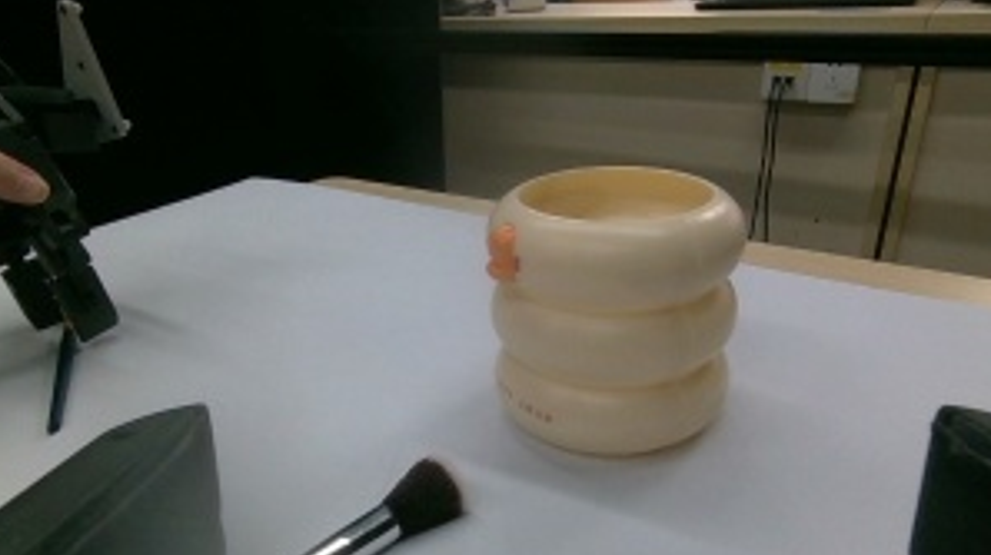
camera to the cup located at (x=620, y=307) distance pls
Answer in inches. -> It's roughly 10.3 inches from the lens.
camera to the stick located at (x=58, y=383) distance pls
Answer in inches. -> It's roughly 14.6 inches from the lens.
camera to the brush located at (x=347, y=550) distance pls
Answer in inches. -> It's roughly 9.7 inches from the lens.
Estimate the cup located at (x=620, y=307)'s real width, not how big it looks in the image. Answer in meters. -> Close to 0.095 meters.
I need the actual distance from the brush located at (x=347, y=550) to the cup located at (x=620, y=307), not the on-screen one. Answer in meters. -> Straight line: 0.128 meters.
